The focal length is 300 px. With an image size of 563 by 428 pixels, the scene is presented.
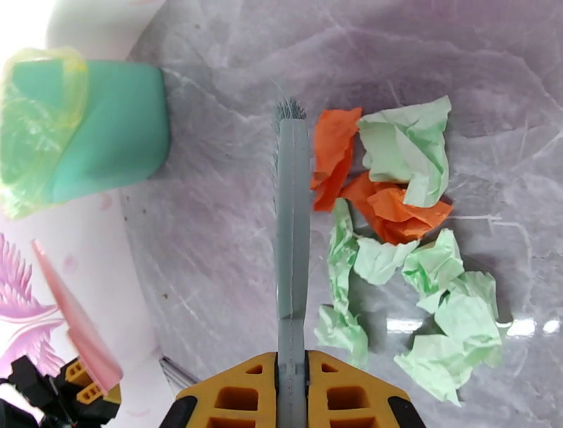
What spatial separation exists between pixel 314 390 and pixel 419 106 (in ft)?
0.57

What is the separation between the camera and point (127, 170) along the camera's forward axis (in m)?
0.37

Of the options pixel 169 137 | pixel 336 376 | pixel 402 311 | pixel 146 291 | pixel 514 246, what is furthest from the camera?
pixel 146 291

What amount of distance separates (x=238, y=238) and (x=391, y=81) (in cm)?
22.6

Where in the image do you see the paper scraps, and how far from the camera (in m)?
(394, 253), 0.183 m

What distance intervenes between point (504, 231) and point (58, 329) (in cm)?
85.2

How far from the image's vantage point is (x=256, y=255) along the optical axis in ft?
1.02

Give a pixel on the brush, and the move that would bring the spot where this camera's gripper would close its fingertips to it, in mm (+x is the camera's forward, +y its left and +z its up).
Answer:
(293, 211), offset (-8, 1, 50)

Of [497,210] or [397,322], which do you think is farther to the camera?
[397,322]

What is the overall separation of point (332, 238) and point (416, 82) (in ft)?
0.43

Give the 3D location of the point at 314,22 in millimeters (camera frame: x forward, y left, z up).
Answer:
(209, -21, 161)

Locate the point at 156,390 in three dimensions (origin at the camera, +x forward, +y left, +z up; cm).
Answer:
(67.8, 38.7, -51.1)

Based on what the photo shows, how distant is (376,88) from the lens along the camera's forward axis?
0.19 meters

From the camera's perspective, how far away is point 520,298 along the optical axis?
14.3 cm

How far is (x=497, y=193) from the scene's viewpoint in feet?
0.49

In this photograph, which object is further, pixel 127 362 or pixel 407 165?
pixel 127 362

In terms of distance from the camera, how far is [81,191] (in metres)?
0.35

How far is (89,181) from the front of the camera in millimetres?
329

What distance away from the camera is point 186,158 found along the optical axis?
0.37 metres
